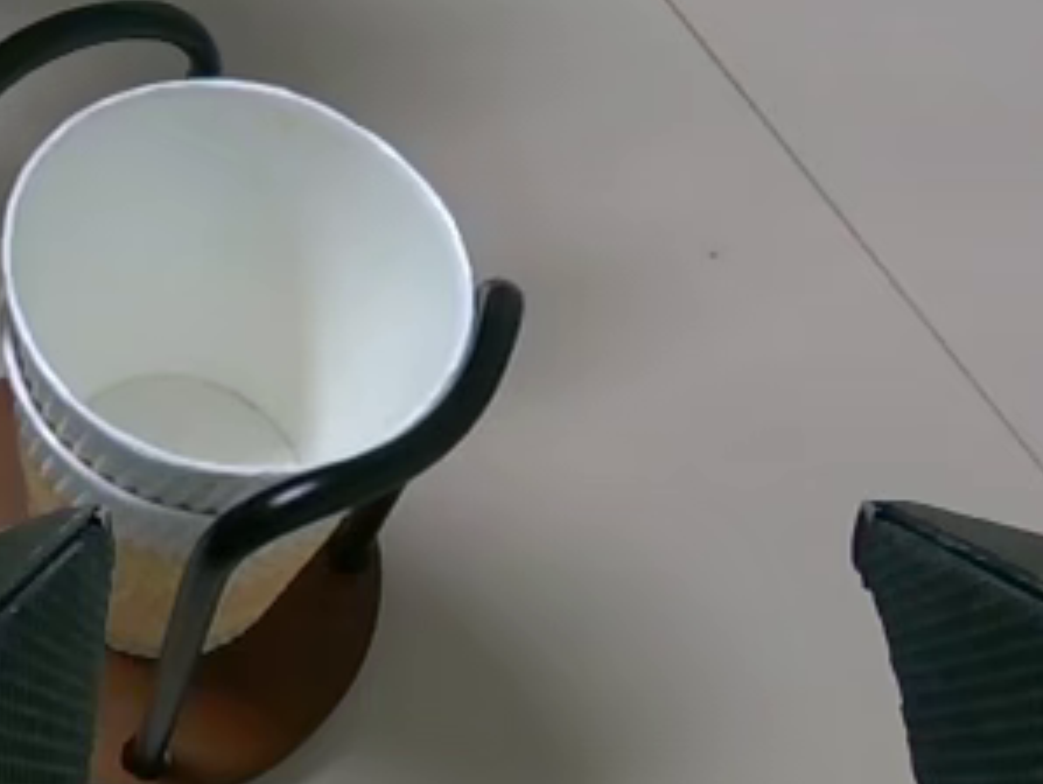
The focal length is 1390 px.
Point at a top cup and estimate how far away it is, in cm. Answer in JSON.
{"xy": [236, 274], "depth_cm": 25.7}
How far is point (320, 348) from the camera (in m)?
0.258
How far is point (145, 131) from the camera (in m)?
0.227
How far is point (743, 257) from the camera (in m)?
0.393
